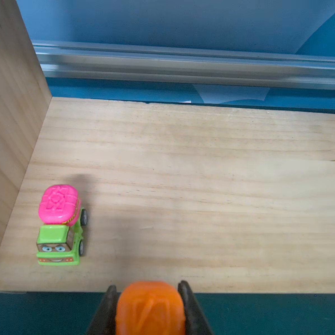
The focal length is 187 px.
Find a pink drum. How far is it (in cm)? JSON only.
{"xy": [58, 204], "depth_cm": 13.2}
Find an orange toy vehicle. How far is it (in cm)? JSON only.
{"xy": [149, 310], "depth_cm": 6.6}
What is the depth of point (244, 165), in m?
0.203
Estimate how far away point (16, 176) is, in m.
0.167
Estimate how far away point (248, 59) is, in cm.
26.3
